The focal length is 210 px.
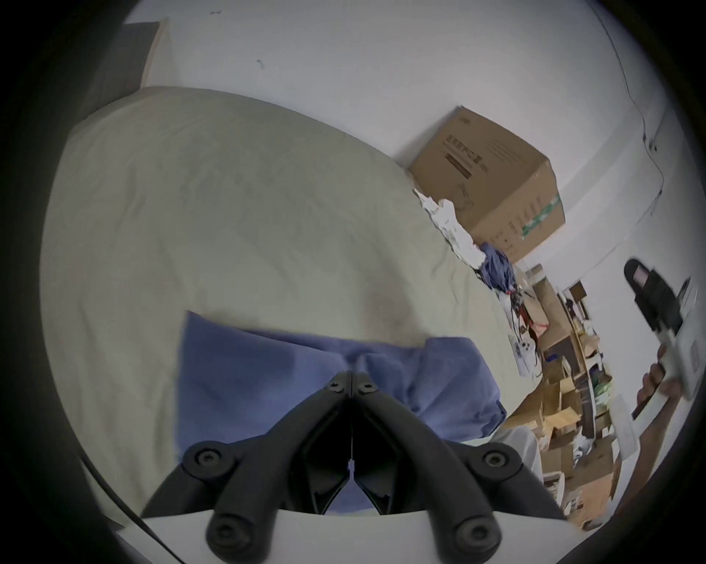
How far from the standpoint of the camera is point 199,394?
12.2 centimetres

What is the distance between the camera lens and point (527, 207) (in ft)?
1.93

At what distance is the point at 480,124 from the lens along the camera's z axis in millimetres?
646

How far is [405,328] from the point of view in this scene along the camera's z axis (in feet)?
0.99

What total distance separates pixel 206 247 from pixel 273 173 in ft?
0.72

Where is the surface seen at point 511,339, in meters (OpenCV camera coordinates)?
(0.537, 0.194, 0.563)

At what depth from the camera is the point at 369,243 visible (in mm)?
371

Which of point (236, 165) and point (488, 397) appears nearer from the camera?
point (488, 397)

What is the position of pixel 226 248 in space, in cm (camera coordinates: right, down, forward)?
(-14.6, -3.9, 21.0)

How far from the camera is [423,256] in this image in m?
0.47

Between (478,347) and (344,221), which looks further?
(478,347)

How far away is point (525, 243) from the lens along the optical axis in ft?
2.56

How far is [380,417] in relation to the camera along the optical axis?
6.8 centimetres

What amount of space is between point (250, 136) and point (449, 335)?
61.5cm

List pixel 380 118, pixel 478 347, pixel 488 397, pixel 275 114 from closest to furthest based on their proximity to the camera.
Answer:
1. pixel 488 397
2. pixel 478 347
3. pixel 275 114
4. pixel 380 118

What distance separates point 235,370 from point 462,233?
75.1 centimetres

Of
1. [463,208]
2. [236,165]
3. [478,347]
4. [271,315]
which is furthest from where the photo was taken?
[463,208]

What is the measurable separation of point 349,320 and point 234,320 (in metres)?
0.13

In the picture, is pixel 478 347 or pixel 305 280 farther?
pixel 478 347

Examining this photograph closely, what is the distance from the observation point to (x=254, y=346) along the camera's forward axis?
0.16 metres

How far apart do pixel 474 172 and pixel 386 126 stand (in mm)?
494

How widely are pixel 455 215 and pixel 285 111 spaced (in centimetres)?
81.7

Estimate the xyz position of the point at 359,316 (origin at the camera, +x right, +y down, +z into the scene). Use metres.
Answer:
(0.008, 0.044, 0.267)
